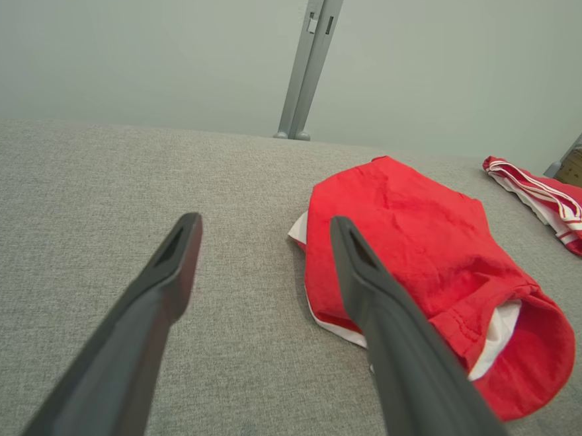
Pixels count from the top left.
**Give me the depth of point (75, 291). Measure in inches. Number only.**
7.2

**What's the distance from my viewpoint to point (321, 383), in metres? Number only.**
0.191

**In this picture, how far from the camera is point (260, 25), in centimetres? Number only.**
56.1

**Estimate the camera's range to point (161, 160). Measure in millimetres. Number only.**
308

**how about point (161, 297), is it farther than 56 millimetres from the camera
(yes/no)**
Yes

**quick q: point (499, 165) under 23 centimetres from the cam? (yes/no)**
No

